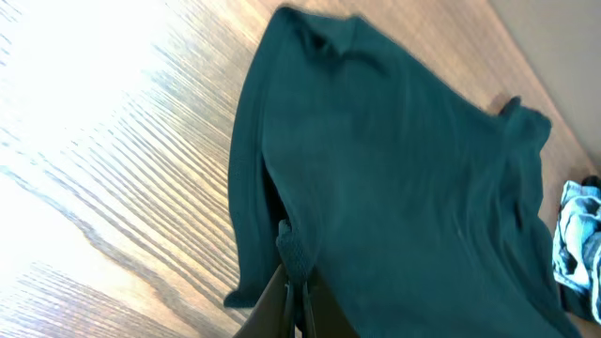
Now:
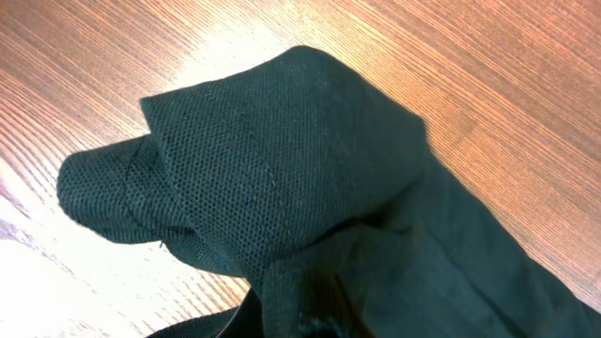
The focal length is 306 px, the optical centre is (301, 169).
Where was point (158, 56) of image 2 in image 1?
out of view
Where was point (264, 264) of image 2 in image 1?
on the gripper
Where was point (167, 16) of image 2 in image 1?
out of view
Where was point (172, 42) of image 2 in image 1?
out of view
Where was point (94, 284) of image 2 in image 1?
out of view
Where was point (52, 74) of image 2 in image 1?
out of view
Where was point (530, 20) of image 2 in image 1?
out of view
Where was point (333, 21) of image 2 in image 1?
out of view
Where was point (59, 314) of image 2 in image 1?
out of view
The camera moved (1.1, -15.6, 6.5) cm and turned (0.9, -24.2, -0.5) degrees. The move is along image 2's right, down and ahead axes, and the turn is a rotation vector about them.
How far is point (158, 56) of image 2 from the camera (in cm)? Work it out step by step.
In image 1: out of view, so can't triangulate
Estimated depth ≈ 25.6 cm
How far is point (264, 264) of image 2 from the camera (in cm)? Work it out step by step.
In image 1: it moves with the camera, so can't triangulate
Estimated depth ≈ 9.5 cm
